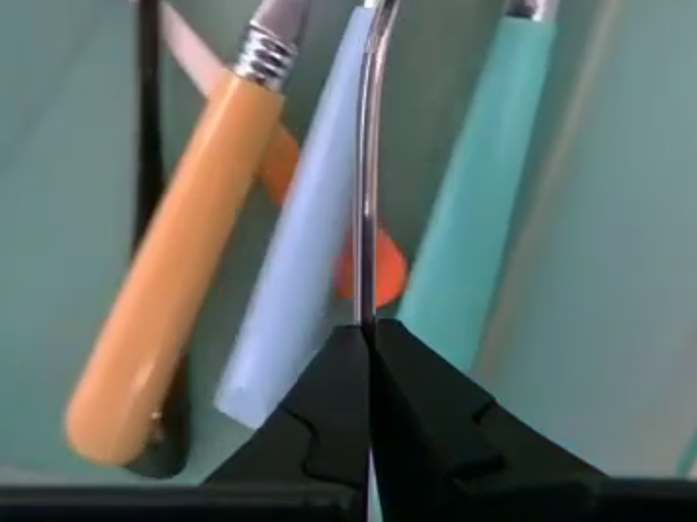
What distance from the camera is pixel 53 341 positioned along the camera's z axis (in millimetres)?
150

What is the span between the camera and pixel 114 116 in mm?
133

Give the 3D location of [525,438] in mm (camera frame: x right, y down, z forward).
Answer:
(18, 19, 68)

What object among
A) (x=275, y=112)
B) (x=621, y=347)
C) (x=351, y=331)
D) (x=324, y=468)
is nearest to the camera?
(x=324, y=468)

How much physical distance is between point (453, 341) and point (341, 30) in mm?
68

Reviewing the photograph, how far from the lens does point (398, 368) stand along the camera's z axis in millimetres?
87

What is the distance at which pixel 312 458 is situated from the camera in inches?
2.48

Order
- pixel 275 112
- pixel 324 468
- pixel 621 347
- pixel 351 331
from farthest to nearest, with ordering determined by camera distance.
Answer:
pixel 621 347 > pixel 275 112 > pixel 351 331 > pixel 324 468

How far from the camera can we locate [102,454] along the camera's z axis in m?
0.135

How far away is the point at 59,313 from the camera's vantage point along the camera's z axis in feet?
0.485

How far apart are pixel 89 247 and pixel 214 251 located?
0.035 metres

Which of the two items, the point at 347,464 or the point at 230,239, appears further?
the point at 230,239

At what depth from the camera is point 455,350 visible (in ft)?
0.445

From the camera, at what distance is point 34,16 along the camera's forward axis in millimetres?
126

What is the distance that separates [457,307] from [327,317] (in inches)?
1.05

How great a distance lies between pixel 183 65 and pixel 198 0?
1.3 centimetres

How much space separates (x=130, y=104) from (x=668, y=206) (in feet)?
0.380

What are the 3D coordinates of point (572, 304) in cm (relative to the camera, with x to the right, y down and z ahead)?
(4.9, 0.9, 14.4)

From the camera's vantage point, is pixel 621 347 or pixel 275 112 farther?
pixel 621 347

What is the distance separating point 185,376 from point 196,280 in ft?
0.109

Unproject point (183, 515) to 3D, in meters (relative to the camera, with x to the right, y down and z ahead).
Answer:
(-0.009, 0.014, 0.035)

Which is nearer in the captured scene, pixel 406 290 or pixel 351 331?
pixel 351 331

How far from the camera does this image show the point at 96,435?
0.438 feet
